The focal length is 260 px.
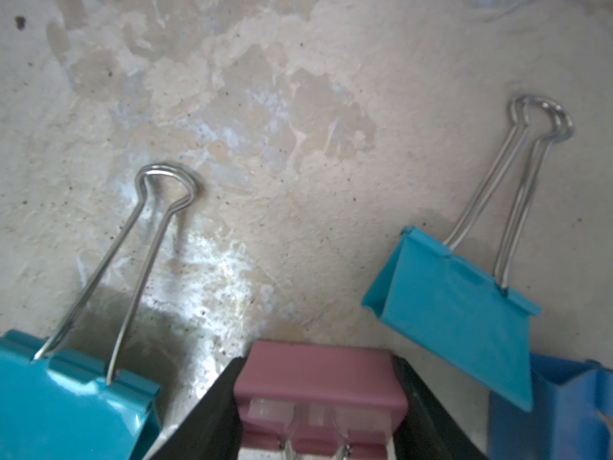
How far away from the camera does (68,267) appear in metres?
0.104

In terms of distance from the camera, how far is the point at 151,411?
85 millimetres

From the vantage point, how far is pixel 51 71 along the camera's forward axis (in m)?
0.102

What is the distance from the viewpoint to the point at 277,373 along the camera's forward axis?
0.082m

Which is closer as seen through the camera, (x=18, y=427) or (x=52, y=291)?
(x=18, y=427)

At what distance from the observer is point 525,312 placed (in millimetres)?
86

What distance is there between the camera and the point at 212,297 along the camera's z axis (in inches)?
3.98

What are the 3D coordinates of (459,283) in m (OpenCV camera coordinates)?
(0.052, 0.017, 0.085)

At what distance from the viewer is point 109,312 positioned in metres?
0.103

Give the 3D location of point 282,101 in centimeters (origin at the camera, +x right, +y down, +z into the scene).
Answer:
(-0.9, -4.6, 9.8)

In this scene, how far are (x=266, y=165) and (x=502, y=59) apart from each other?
0.323 ft

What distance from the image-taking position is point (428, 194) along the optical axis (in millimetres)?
97

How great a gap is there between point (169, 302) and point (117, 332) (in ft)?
0.076

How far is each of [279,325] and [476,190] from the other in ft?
0.296

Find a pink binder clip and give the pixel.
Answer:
(318, 370)

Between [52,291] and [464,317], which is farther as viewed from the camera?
[52,291]

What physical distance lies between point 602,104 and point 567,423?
0.355 feet
